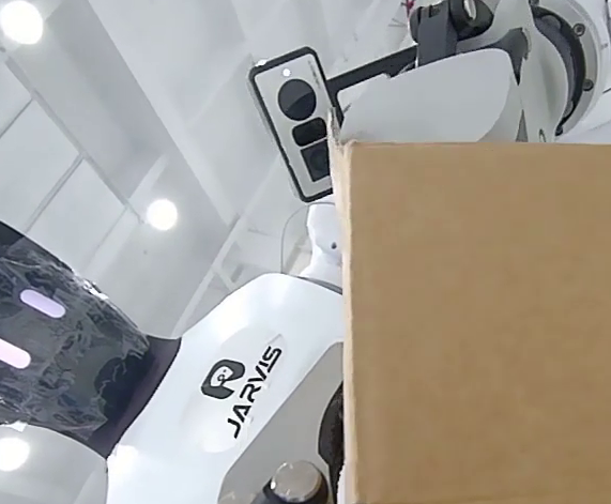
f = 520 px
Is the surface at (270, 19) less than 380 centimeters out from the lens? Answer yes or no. no
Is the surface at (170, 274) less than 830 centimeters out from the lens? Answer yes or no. yes
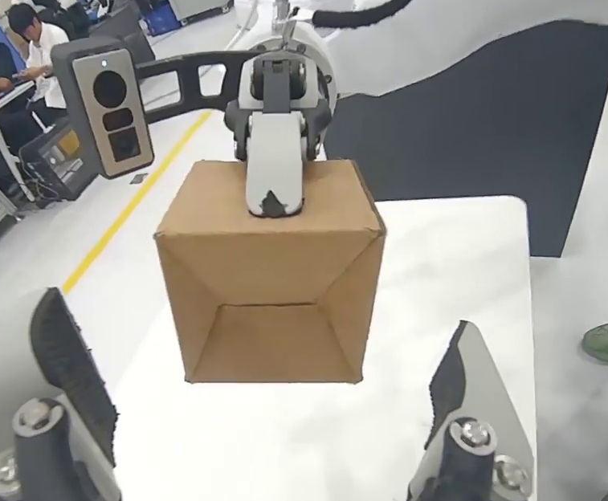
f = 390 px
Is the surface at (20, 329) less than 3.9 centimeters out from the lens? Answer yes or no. no
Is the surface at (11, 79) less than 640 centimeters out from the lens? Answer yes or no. yes
